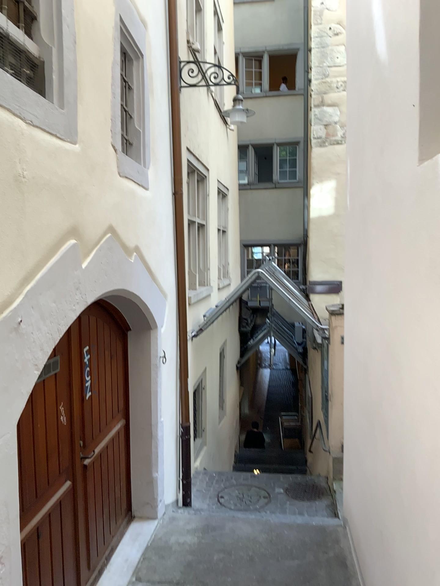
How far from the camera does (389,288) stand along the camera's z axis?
8.89 ft

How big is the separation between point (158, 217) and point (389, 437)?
285 cm

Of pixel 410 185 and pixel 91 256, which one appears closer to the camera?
pixel 410 185

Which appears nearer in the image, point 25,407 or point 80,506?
point 25,407

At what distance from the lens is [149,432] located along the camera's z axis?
4.44m

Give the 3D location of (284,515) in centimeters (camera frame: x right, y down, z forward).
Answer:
(60, 214, 467)

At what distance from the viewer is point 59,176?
93.5 inches

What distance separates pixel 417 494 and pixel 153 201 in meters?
3.19

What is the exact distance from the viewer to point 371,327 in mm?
3234

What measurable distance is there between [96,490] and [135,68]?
10.5 feet

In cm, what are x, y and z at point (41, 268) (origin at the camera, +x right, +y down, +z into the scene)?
(-81, -11, 222)

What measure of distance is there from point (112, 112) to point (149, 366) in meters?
2.23

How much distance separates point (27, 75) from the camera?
2248 millimetres

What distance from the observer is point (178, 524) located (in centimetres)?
447

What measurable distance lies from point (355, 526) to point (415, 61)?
10.6ft

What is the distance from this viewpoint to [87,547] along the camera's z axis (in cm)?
347

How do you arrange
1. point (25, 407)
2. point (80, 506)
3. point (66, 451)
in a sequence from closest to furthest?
point (25, 407) → point (66, 451) → point (80, 506)

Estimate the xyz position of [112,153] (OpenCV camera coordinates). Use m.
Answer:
(-0.70, -0.88, 3.13)

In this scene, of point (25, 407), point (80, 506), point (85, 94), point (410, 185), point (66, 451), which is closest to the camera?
point (410, 185)

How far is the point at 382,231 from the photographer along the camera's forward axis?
2.89m

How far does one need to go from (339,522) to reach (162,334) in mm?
2369

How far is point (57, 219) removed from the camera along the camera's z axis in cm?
236

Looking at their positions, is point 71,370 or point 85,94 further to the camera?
point 71,370
